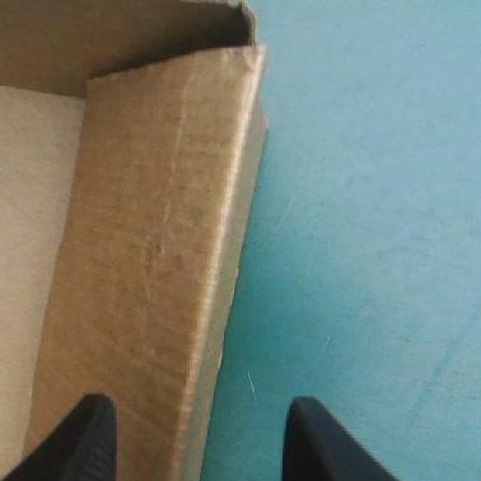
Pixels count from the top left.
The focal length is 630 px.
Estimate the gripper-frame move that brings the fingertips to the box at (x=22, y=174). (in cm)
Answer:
Left by 7.2 centimetres, up by 2.0 centimetres, forward by 15.5 centimetres.
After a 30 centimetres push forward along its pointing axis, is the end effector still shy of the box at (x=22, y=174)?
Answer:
No.
